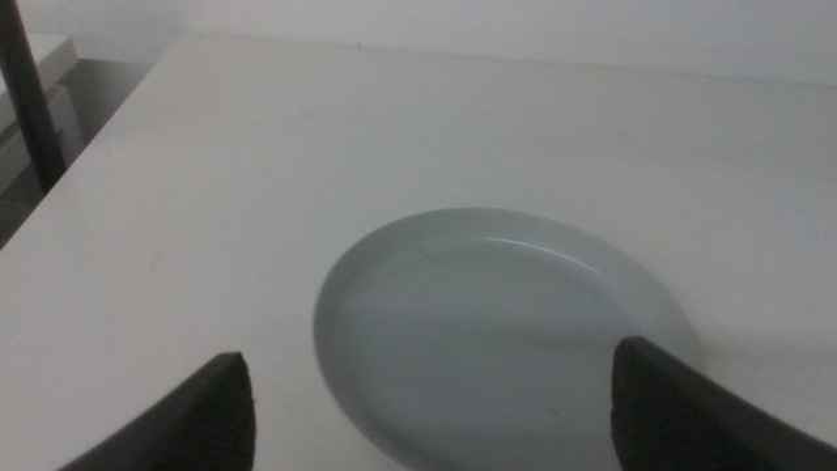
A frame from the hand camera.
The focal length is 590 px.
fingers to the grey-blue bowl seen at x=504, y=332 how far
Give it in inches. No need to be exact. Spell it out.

seven inches

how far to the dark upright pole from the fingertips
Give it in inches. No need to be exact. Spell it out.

fifteen inches

